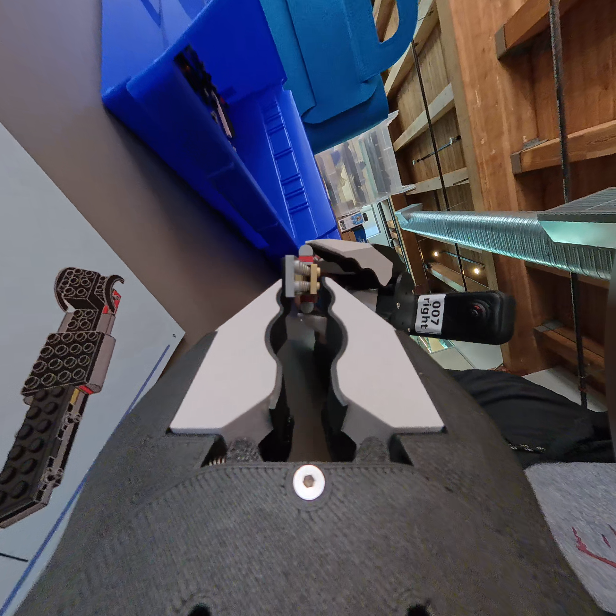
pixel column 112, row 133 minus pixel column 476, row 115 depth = -290.5 cm
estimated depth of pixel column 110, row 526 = 4.8 cm
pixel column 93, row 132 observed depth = 13.4 cm
